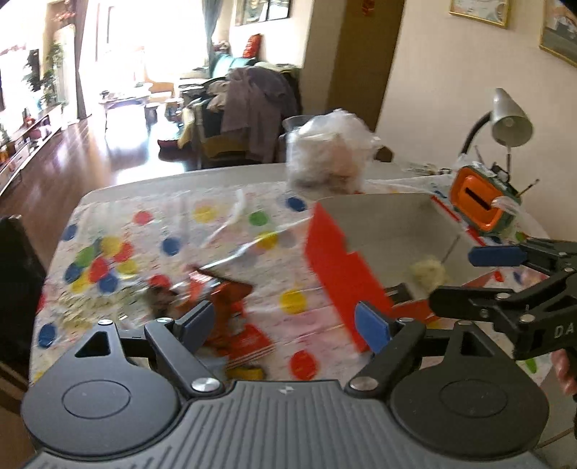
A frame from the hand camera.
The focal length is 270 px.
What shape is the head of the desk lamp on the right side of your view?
The lamp's head is shaped like a cone or bell.
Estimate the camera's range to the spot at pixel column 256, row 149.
The range from the camera to the spot at pixel column 256, row 149 is 198.0 cm.
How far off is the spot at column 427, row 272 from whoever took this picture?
The scene depth at the spot at column 427, row 272 is 42.6 cm.
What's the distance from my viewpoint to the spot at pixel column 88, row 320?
Measured from the camera, the spot at pixel column 88, row 320 is 30.3 cm away.
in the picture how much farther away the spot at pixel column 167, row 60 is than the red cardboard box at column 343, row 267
The additional distance from the camera to the spot at pixel column 167, row 60, beyond the red cardboard box at column 343, row 267, is 304.9 cm.
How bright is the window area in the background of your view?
Very bright and washed out.
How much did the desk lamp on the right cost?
I can't tell its price from the photo.
